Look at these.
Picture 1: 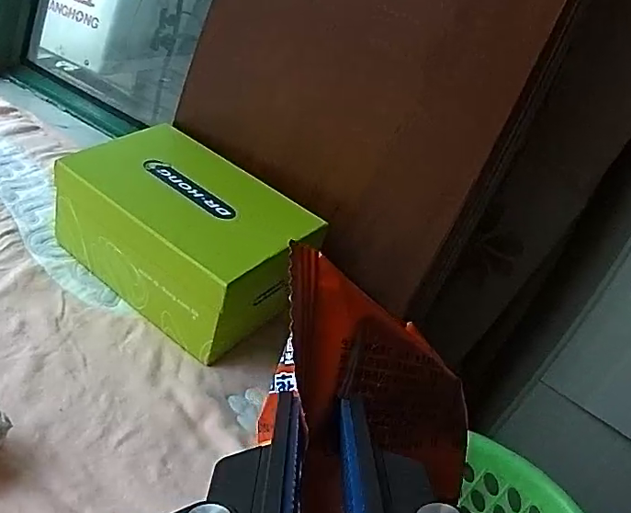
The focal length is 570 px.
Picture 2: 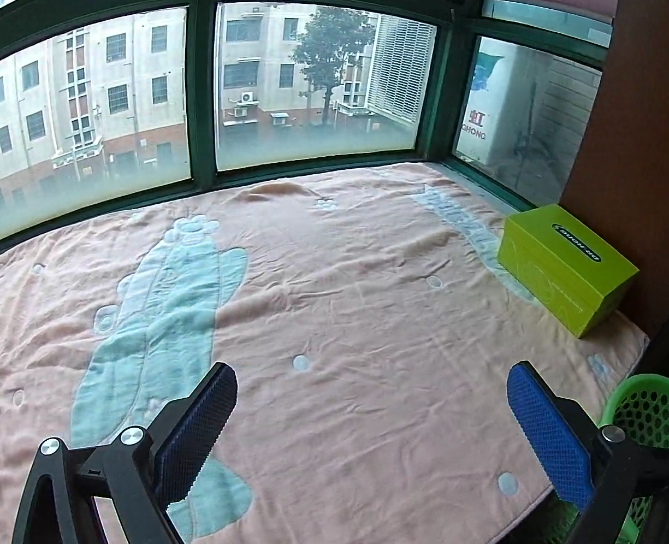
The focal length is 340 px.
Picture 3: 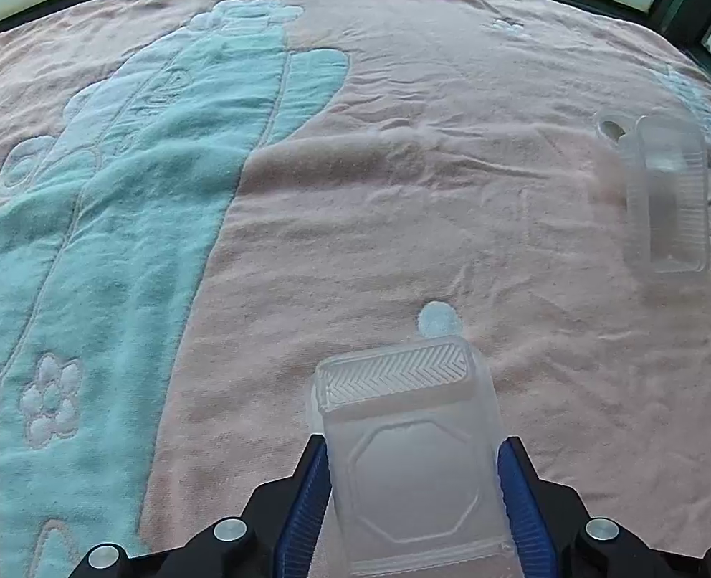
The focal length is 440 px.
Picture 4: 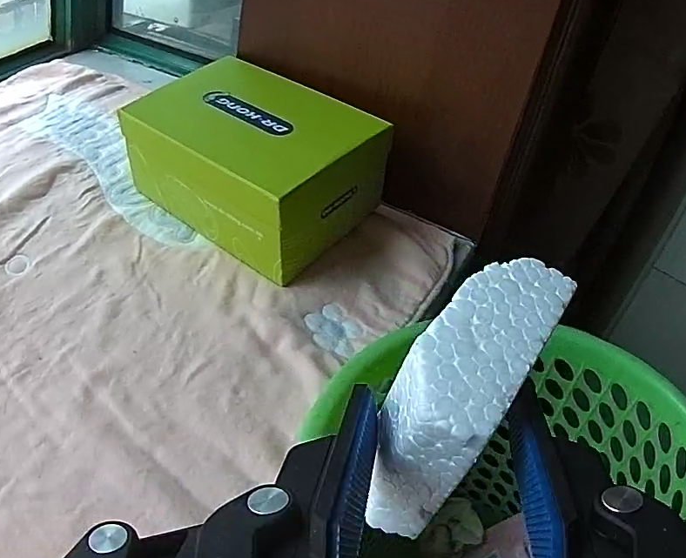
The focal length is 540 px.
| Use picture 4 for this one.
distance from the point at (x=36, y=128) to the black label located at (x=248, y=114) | 34 cm |
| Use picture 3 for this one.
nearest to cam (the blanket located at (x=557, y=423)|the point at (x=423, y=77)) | the blanket located at (x=557, y=423) |
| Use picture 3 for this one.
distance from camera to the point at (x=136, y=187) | 21 cm |
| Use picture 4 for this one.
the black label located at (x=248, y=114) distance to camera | 43 cm |
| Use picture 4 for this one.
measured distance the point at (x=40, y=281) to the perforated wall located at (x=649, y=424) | 48 cm |
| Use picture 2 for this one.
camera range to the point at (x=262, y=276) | 47 cm |
